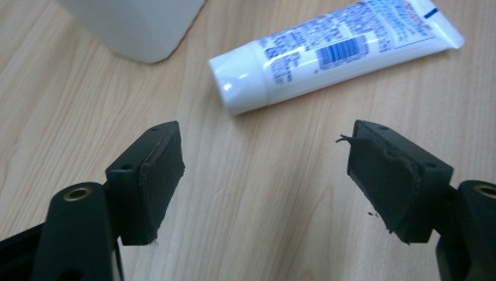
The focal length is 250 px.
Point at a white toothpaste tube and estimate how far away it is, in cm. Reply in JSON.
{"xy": [378, 33], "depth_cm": 15.7}
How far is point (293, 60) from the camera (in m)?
0.151
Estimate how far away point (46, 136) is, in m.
0.192
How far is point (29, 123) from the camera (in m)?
0.198
